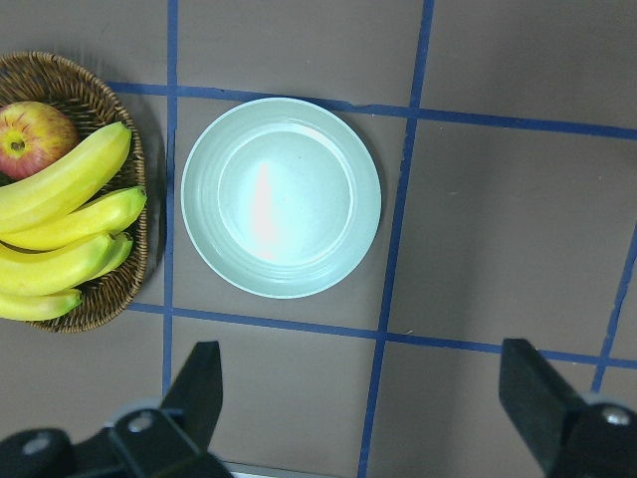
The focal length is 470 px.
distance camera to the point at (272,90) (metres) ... 0.452
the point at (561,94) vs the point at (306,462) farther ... point at (306,462)
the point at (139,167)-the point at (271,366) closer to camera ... point at (139,167)
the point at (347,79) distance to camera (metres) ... 0.445
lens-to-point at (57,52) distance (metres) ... 0.457
